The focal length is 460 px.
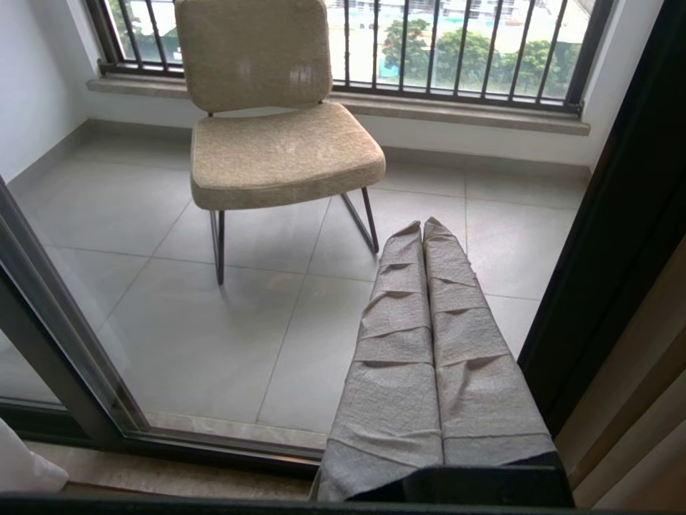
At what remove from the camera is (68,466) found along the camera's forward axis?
3.890 feet

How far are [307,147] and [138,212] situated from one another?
2.481ft

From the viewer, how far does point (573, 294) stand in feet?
1.936

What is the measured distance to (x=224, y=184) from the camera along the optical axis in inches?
52.84

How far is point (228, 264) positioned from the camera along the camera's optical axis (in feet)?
5.403

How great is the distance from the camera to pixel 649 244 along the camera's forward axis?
515 millimetres

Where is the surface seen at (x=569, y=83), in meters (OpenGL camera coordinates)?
(0.900, 0.686, -1.775)

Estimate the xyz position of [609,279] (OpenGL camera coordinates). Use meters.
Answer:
(0.339, -0.028, -0.561)

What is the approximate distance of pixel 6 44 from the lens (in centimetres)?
181.3

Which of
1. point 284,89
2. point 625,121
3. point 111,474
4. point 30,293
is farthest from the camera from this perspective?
point 284,89

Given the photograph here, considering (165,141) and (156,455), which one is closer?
(156,455)

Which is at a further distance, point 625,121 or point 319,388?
point 319,388

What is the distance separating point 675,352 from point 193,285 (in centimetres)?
138.3

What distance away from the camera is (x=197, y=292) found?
156.4 centimetres

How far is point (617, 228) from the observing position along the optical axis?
51.8cm

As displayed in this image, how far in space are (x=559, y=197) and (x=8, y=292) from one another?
175.9cm

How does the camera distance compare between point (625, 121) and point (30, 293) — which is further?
point (30, 293)

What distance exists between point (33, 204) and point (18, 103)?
0.379 m

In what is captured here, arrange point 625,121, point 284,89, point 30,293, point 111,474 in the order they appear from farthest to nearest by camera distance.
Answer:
point 284,89 > point 111,474 > point 30,293 > point 625,121

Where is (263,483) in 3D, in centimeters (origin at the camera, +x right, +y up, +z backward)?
(-18.6, -54.4, -114.0)

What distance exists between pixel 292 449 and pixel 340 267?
0.658 metres

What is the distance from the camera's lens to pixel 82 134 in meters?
2.211

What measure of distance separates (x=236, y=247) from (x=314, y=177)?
0.475 meters
